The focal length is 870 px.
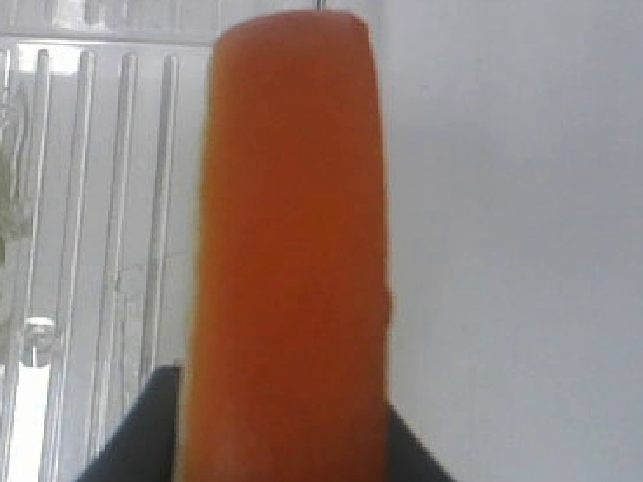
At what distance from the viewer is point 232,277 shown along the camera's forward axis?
0.078 m

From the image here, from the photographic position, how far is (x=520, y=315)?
8.54 inches

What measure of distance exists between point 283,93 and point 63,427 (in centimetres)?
14.9

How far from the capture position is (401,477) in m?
0.091

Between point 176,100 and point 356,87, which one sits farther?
point 176,100

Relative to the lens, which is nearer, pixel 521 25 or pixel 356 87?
pixel 356 87

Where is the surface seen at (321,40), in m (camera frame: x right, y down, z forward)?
(0.000, -0.021, 0.093)

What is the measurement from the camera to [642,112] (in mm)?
223

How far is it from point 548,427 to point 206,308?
0.508 feet

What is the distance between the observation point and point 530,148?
221 millimetres

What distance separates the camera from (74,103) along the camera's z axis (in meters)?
0.217

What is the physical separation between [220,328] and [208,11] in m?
0.155

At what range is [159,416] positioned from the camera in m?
0.100

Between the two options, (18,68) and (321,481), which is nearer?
(321,481)

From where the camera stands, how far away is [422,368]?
8.45 inches

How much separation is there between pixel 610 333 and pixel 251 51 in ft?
0.503

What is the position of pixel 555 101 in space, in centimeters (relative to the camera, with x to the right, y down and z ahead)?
(5.8, -3.5, 22.2)

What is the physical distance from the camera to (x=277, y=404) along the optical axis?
0.076m

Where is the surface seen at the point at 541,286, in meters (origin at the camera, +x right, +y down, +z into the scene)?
(0.053, 0.011, 0.218)
